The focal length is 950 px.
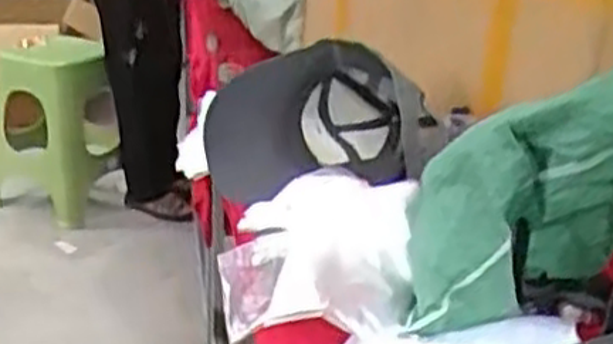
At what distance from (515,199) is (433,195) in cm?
8.0

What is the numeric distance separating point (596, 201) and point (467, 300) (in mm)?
138

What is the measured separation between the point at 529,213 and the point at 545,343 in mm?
115

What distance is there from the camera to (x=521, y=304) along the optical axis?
2.731 ft

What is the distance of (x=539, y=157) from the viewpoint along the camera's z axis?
2.638ft

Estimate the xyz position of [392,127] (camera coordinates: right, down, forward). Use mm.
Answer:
(101, -52, 1147)

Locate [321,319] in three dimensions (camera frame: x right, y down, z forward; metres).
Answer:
(0.012, 0.118, 0.765)

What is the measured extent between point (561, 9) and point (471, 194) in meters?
0.302

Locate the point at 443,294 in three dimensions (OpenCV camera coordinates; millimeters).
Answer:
(111, 100, 781)

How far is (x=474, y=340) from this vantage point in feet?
2.562

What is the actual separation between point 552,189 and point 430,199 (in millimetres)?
107

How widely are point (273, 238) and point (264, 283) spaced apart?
85 millimetres

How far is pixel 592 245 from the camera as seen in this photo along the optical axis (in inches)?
33.06

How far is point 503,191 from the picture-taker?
79.3 centimetres

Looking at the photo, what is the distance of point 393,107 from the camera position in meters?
1.111

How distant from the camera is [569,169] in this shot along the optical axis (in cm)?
78.5

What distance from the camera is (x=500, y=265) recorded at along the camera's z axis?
2.563 ft

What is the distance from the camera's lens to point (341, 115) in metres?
1.153
